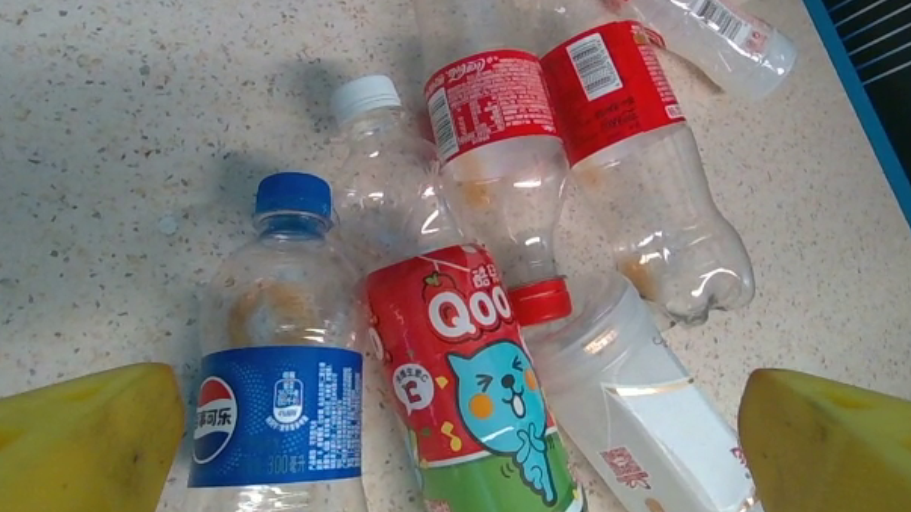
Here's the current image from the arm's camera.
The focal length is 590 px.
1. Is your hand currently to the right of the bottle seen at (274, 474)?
Yes
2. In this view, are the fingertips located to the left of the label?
No
